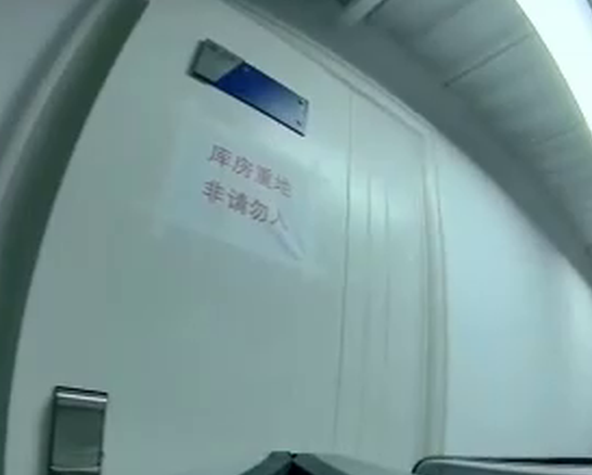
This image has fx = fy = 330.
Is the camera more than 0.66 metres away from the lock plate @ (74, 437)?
no
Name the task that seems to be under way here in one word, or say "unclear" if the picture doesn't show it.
Unclear
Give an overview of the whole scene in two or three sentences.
The camera looks up at a pale door in an indoor space with light walls and a panelled ceiling, with a bright light at the top right. A blue and grey sign plate is fixed high on the door, above a paper notice with red Chinese characters warning that this is a storeroom and uninvited people should not enter. A metal fitting is on the door at the lower left, and dark gripper tips show at the bottom edge.
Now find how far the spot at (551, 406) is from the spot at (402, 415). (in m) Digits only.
1.286
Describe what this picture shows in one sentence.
A tilted, wide-angle view looks up at a pale door with a blue and grey sign plate and a paper notice in red Chinese characters.
